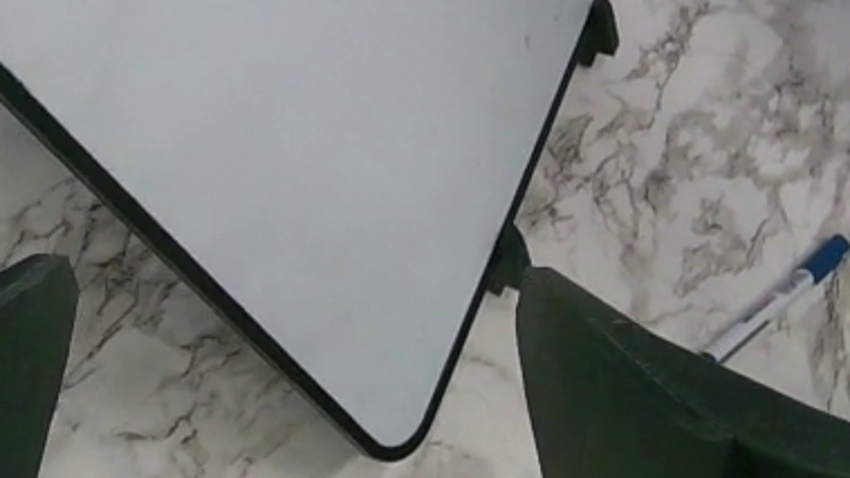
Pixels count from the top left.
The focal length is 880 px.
Report the distance the pen located at x=788, y=292 lies ahead of the fingertips along the gripper's heading. Round it. Tell me briefly.
Answer: Around 17 cm to go.
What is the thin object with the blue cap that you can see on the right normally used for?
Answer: It is normally used for writing or drawing.
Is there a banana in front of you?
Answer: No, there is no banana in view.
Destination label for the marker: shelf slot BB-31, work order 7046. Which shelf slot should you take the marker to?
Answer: The marker should go to shelf slot BB-31.
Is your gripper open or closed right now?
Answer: My gripper is open, with its two fingers spread well apart.
